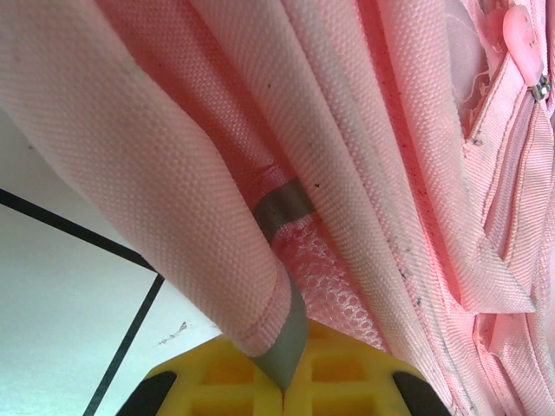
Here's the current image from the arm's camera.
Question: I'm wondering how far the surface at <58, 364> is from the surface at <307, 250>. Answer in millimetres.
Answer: 96

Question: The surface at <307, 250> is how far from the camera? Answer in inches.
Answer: 3.7

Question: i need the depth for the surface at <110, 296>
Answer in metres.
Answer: 0.127

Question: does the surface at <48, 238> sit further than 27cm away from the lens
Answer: No

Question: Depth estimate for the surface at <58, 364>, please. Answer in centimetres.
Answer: 11.7

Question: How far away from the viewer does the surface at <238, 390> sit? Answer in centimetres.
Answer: 5.9

